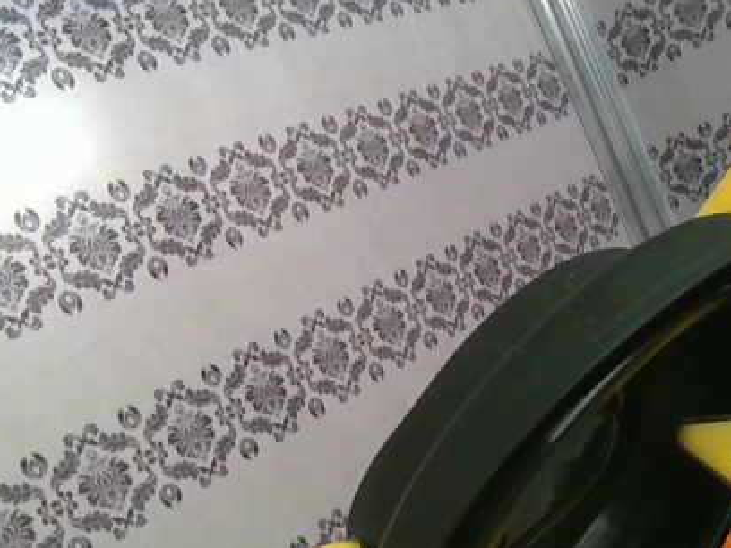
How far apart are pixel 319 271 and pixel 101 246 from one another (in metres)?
0.156

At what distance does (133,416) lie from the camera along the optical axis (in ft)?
1.453

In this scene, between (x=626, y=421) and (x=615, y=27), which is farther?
(x=615, y=27)

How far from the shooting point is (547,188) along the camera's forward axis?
69.0 centimetres

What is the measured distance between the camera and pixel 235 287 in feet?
1.640

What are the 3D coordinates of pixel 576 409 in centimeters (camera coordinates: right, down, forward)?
(2.0, 1.3, 6.7)

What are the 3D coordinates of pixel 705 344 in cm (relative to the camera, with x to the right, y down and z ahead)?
(5.6, 1.2, 11.3)

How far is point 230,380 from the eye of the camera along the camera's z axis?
1.577 ft

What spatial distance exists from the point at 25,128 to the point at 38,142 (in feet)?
0.036

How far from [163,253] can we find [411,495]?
0.433m

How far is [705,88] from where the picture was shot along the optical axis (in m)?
0.660

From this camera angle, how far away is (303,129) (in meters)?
0.561

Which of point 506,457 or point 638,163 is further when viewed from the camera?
point 638,163

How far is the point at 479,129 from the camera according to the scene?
2.164 ft

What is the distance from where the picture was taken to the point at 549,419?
0.216ft

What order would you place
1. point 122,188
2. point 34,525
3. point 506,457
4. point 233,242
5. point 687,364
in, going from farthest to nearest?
point 233,242 → point 122,188 → point 34,525 → point 687,364 → point 506,457

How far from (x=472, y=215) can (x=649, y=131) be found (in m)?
0.233

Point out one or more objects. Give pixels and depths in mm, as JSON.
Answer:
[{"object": "lid", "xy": [556, 400], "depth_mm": 66}]
